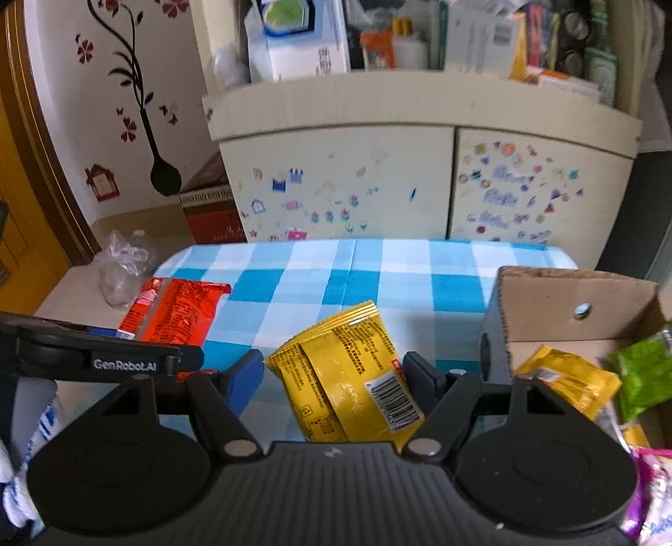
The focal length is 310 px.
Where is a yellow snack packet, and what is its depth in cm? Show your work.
Position in the image: (346, 359)
Edges: (296, 417), (400, 365)
Apparent span = √((400 - 296)² + (417 - 365)²) = 116 px
Physical span ≈ 4.9 cm
Depth = focal length · physical span / apparent span = 310 · 4.9 / 116 = 13.1 cm
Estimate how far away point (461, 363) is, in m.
0.243
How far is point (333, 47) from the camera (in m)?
0.261
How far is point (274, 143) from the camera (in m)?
0.317
